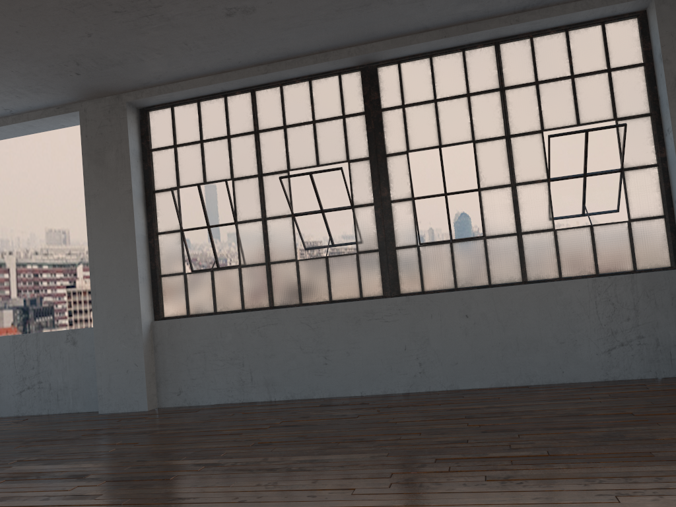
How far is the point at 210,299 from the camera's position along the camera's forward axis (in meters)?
6.00

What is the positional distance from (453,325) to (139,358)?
3116 millimetres

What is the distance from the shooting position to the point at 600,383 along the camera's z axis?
489 cm

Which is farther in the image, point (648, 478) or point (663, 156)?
point (663, 156)

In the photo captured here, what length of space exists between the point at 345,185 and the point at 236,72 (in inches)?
62.8

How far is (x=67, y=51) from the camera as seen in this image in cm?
507

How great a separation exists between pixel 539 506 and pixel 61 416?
17.5 ft

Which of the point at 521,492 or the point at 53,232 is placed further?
the point at 53,232

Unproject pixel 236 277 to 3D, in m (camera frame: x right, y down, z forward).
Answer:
(-1.03, 0.08, 5.95)

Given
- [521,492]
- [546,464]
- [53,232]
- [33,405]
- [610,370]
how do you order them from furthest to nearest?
[53,232]
[33,405]
[610,370]
[546,464]
[521,492]

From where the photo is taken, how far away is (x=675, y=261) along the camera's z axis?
4.96 m

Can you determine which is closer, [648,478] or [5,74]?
[648,478]

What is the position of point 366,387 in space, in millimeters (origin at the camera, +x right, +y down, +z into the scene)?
(264, 1109, 5500)

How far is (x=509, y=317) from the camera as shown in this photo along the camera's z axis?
5221mm

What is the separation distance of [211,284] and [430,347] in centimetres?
231

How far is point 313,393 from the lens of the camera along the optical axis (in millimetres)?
5620

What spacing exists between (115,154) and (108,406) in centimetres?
258

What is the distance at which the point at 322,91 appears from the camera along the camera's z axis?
5.82 meters

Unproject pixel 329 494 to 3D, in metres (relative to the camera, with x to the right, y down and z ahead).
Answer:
(-0.04, 1.01, 2.62)

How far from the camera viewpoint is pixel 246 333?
581cm

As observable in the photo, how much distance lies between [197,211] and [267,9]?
218 cm

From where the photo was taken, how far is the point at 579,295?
5090 mm

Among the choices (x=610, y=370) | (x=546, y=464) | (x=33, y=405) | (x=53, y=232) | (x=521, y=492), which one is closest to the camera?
(x=521, y=492)
